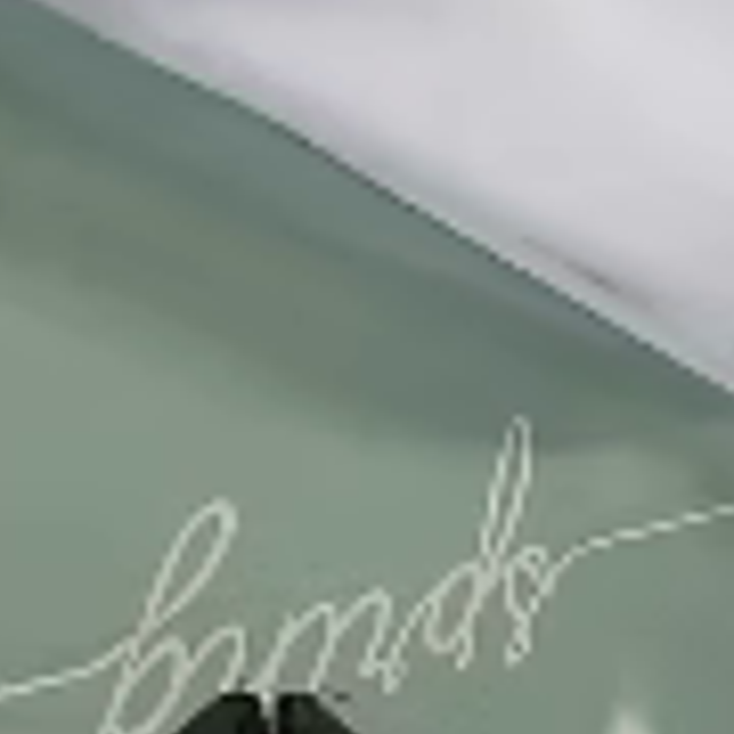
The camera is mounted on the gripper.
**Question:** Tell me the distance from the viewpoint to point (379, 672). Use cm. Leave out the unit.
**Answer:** 34.1

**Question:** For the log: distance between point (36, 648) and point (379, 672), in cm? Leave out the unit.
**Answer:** 6.7

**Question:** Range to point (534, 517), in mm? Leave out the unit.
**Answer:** 359

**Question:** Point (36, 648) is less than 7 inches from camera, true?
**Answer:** nope

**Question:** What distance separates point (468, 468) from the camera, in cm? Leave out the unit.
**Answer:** 34.9

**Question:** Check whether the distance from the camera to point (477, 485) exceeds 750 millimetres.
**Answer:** nope

